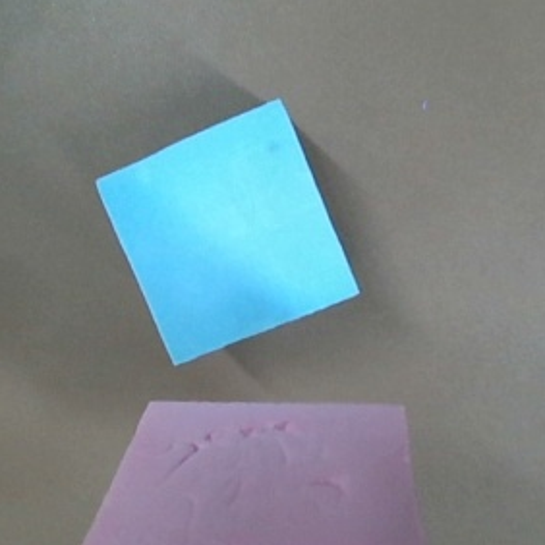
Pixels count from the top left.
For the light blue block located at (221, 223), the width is 59mm.
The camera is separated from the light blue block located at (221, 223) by 219mm.
